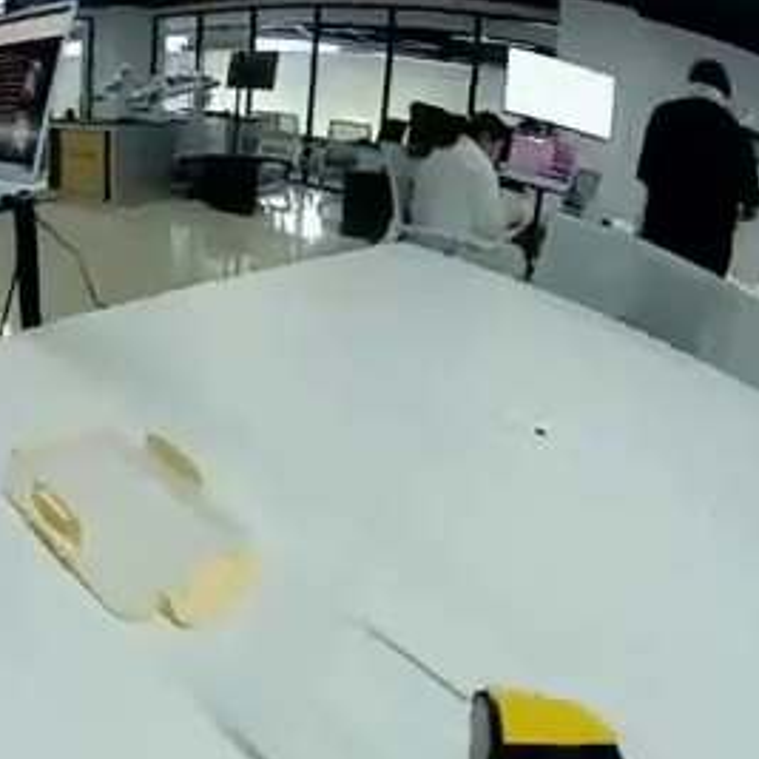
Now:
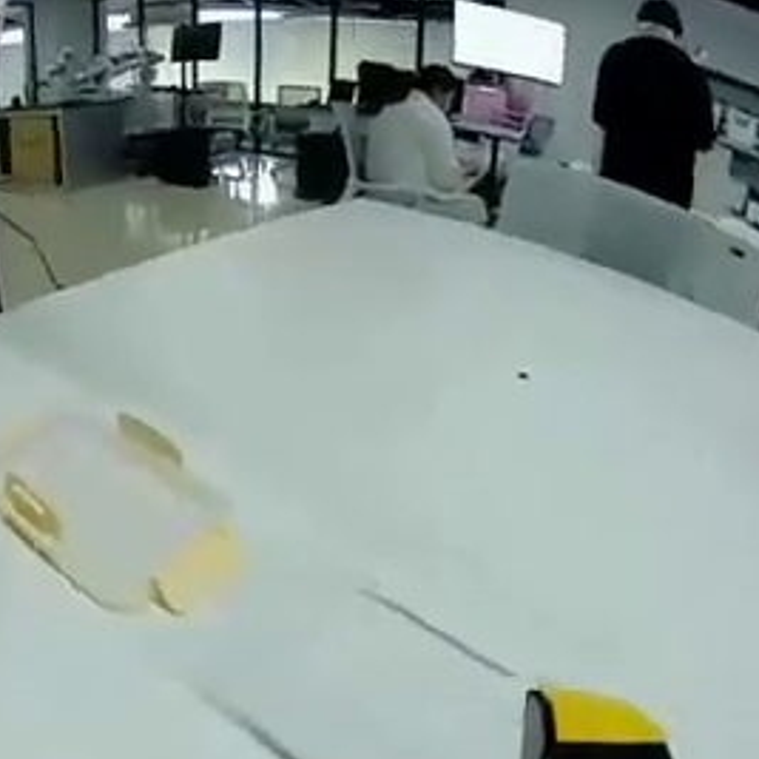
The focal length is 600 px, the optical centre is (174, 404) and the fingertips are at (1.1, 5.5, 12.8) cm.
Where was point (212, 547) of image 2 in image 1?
[225, 568]
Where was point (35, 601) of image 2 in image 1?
[50, 605]
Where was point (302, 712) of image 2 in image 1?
[293, 732]
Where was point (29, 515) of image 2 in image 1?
[54, 521]
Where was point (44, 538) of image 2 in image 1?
[65, 545]
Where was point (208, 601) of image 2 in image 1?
[217, 618]
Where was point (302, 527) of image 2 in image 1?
[312, 557]
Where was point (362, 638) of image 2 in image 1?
[356, 668]
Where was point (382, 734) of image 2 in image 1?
out of view
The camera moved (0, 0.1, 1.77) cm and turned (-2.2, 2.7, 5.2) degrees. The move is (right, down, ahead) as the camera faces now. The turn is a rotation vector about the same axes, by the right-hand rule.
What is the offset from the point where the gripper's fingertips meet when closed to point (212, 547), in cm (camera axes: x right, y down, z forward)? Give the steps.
Same point in image 1: (225, 568)
Lens distortion: small
Without the rotation = (225, 568) rotated by (2.2, -2.7, -5.2) degrees = (210, 539)
Shift in y = 539 - 547 = -8 px, too small to triangulate
Depth ~ 34.9 cm
Right of the camera ~ 2.3 cm
Down from the camera ~ 8.5 cm
From the fingertips = (right, down, depth) - fingertips = (2.3, 8.5, 34.9) - (1.1, 5.5, 12.8) = (1.2, 3.0, 22.1) cm
Between the fingers? no
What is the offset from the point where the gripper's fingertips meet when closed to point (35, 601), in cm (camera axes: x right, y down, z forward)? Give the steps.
Same point in image 1: (50, 605)
Lens distortion: small
Without the rotation = (50, 605) rotated by (2.2, -2.7, -5.2) degrees = (40, 593)
Shift in y = 593 - 601 = -8 px, too small to triangulate
Depth ~ 31.7 cm
Right of the camera ~ -7.8 cm
Down from the camera ~ 11.0 cm
From the fingertips = (right, down, depth) - fingertips = (-7.8, 11.0, 31.7) - (1.1, 5.5, 12.8) = (-8.9, 5.5, 18.9) cm
Between the fingers? no
